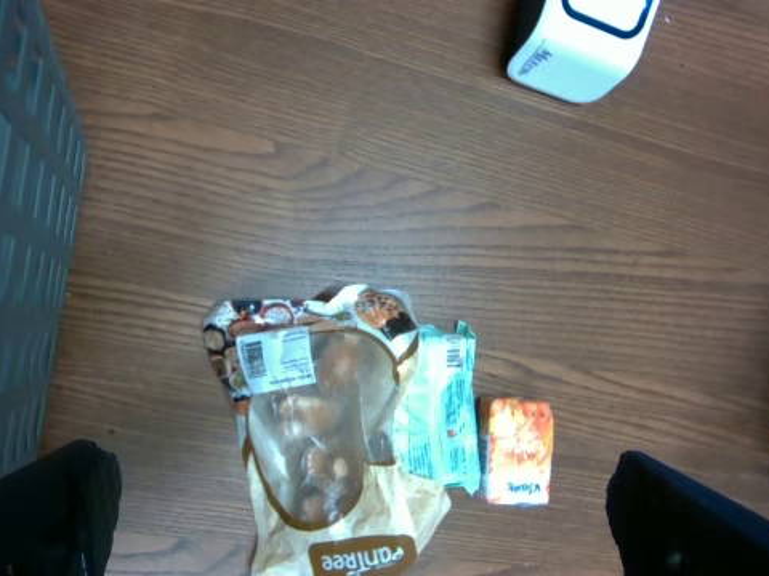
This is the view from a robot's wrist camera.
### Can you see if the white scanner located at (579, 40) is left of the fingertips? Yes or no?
no

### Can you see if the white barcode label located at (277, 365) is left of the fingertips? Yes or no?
yes

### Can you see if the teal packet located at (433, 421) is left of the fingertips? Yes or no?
no

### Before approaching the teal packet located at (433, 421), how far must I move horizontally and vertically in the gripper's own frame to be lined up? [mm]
52 mm right and 178 mm down

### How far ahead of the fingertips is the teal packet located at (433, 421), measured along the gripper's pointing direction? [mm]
224 mm

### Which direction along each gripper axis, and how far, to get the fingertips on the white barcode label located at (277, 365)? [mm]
54 mm left, 122 mm down and 213 mm forward

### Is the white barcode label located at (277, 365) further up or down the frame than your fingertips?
up

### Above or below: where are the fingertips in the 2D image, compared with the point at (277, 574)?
above

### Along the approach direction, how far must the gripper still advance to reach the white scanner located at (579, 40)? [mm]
354 mm

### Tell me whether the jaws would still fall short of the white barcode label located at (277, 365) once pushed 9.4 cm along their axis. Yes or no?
yes

